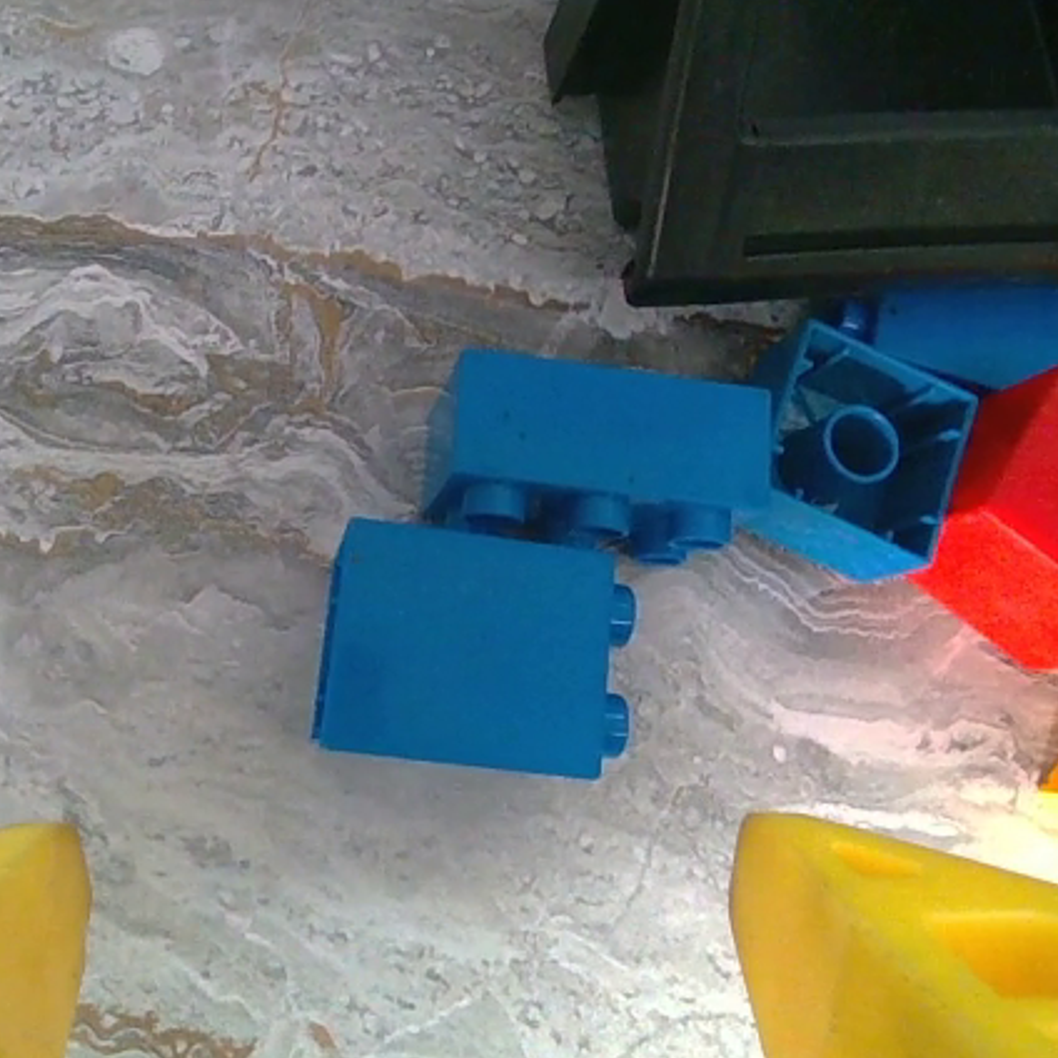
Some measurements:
Is the lower-centre blue brick located at (x=470, y=642) skinnier than 2 inches? Answer yes or no.
yes
The black bin located at (x=859, y=118) is the destination. Which way should the lower-centre blue brick located at (x=470, y=642) be pushed: left or right?
right
To get the black bin located at (x=859, y=118) onto the lower-centre blue brick located at (x=470, y=642), is the required image direction down or up?
down
